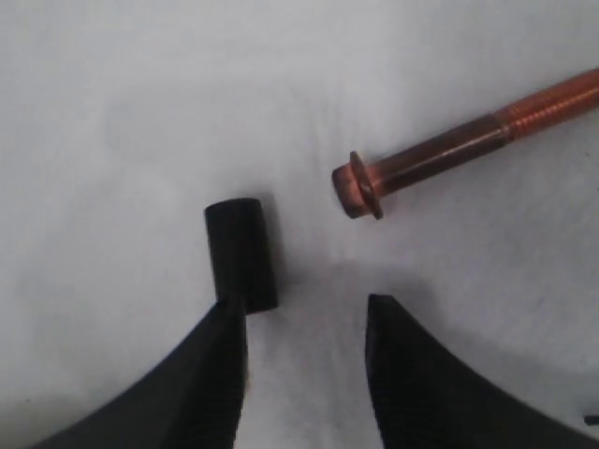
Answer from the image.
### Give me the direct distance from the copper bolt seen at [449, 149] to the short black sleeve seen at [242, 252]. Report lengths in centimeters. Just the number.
6.9

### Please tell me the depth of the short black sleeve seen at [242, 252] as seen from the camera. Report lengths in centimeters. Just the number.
14.3

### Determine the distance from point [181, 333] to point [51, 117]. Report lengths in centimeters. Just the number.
10.6

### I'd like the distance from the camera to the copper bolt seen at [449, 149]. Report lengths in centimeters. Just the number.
13.2

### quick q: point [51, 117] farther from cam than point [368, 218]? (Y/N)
Y

